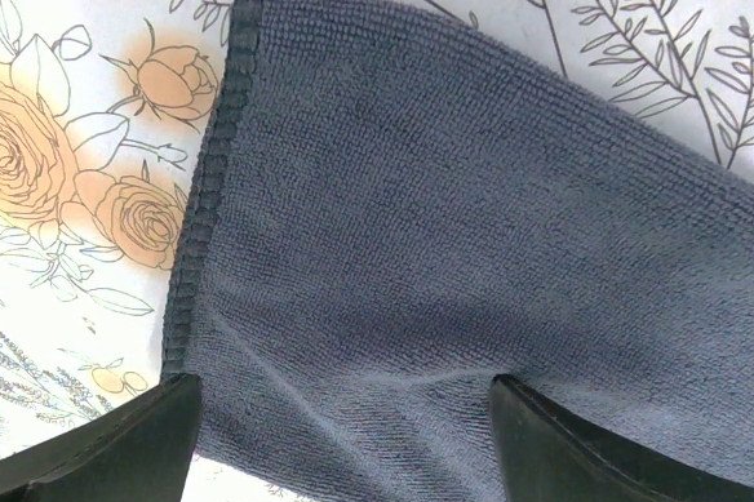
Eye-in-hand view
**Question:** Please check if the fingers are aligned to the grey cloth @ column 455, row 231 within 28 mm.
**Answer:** No.

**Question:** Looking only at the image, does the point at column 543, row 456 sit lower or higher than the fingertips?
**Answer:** Lower.

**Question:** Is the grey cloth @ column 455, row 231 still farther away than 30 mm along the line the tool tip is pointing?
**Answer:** No.

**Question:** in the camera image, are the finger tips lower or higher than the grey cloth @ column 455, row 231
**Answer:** Lower.

